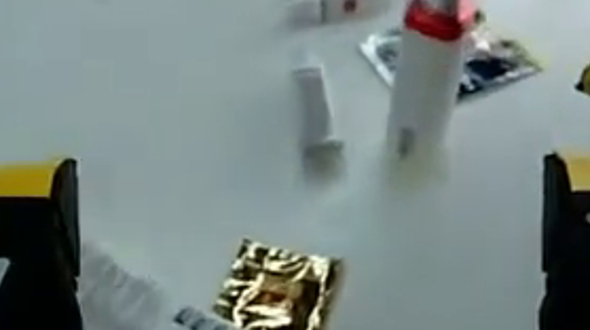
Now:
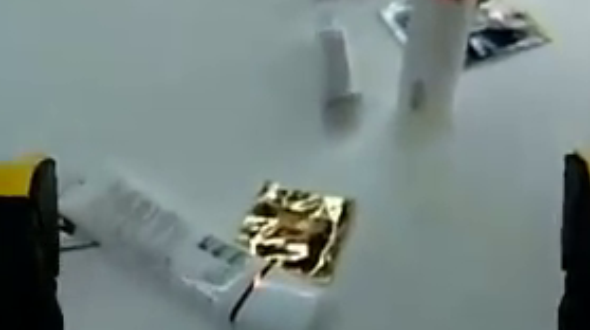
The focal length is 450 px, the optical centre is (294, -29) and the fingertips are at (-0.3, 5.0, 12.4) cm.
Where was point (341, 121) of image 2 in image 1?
[321, 169]
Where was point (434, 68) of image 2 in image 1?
[425, 114]
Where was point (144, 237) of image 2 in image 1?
[116, 307]
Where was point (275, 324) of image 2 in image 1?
out of view
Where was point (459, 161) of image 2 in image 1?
[451, 211]
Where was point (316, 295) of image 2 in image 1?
out of view
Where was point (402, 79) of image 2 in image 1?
[390, 125]
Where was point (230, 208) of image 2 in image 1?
[206, 271]
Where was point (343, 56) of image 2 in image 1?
[322, 98]
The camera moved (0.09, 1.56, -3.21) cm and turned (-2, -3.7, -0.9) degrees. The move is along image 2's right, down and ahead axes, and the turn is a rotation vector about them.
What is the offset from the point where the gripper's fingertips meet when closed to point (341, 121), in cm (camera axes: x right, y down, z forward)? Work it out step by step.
Match in image 1: (321, 169)
Lens distortion: too large to triangulate
Depth by eye ~ 33.3 cm
Right of the camera ~ 3.7 cm
Down from the camera ~ 11.6 cm
From the fingertips = (right, down, depth) - fingertips = (3.7, 11.6, 33.3) - (-0.3, 5.0, 12.4) = (4.0, 6.6, 20.9) cm
Between the fingers? no
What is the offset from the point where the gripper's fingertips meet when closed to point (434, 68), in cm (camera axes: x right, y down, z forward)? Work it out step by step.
Match in image 1: (425, 114)
Lens distortion: too large to triangulate
Depth by eye ~ 29.3 cm
Right of the camera ~ 9.6 cm
Down from the camera ~ 6.7 cm
From the fingertips = (right, down, depth) - fingertips = (9.6, 6.7, 29.3) - (-0.3, 5.0, 12.4) = (9.9, 1.7, 16.9) cm
Between the fingers? no
